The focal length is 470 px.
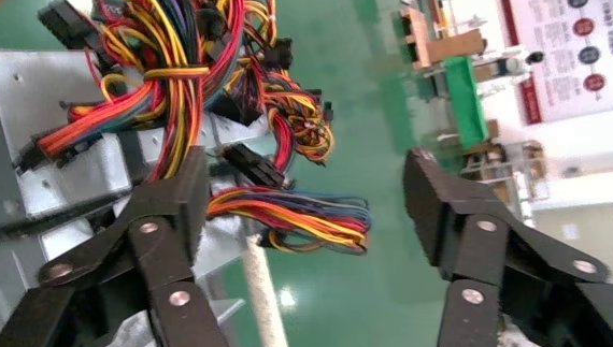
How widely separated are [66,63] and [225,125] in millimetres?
125

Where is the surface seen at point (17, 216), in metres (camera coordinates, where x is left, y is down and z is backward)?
(0.137, 0.021, -0.214)

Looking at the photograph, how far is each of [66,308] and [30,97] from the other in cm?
17.3

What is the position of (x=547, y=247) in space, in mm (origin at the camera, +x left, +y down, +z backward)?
(-53, 16, -108)

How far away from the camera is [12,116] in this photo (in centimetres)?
21.3

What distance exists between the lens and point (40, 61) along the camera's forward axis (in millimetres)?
226

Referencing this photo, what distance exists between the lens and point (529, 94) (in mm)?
4219

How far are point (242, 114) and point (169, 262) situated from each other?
0.835 ft

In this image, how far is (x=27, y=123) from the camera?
0.219 meters

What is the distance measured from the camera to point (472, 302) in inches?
3.48

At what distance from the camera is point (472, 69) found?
3628mm

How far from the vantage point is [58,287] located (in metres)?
0.092

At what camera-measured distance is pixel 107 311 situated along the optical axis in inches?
3.97

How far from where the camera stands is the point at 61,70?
0.235 m

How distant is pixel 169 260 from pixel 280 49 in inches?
10.65

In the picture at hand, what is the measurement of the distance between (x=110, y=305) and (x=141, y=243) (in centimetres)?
1.5

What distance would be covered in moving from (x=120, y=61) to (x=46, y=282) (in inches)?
7.60

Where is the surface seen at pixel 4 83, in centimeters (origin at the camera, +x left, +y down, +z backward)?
(14.4, -4.3, -21.2)
